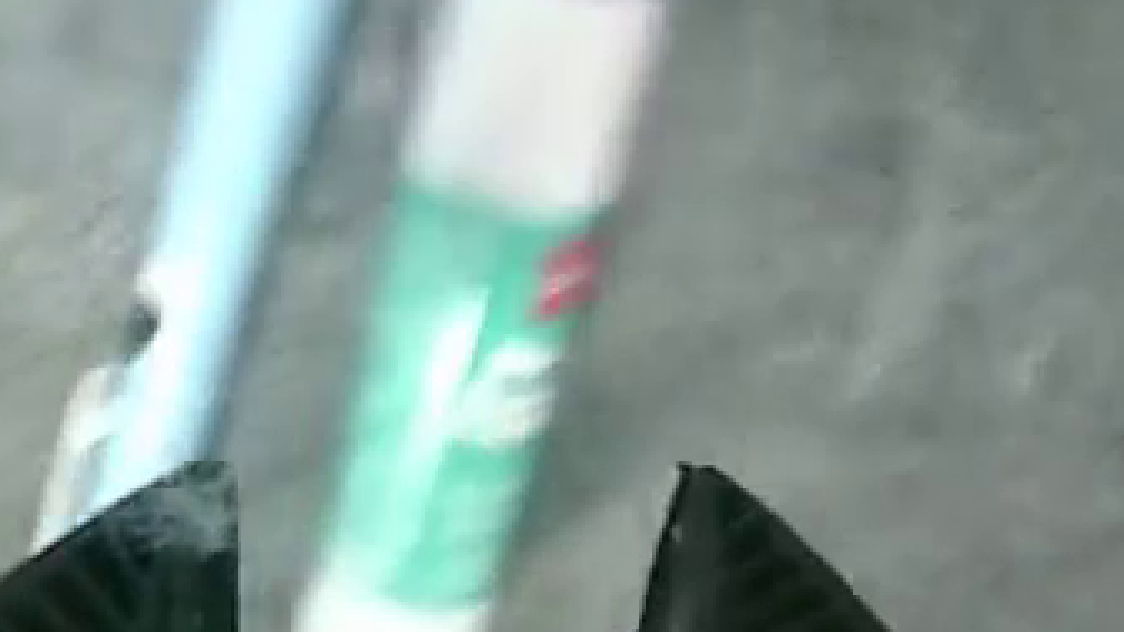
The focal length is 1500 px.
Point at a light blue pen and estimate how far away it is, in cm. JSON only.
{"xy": [262, 28], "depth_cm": 15.1}
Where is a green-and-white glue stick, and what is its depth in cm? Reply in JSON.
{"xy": [476, 329], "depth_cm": 15.1}
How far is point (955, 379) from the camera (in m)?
0.169
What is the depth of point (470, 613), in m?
0.165
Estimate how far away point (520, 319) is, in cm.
15.1
